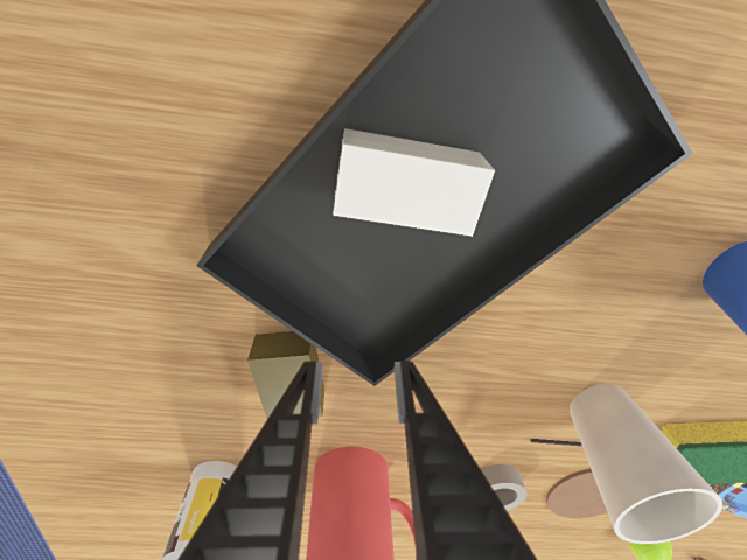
Question: Tell me whether the jaws would still fall short of the cup at (x=640, y=470) once pushed 7 centimetres along their axis. (Y/N)
Answer: N

Question: Tell me whether the jaws would still fall short of the mug at (x=353, y=508) once pushed 10 centimetres along their axis. (Y/N)
Answer: N

Question: Tell me whether the jaws would still fall short of the bottle once pushed 4 centimetres along their axis. (Y/N)
Answer: Y

Question: Tell me whether the jaws would still fall short of pixel (x=48, y=72) once pushed 9 centimetres along their axis. (Y/N)
Answer: Y

Question: Tell me whether the jaws would still fall short of the block at (x=411, y=183) once pushed 4 centimetres along their axis. (Y/N)
Answer: Y

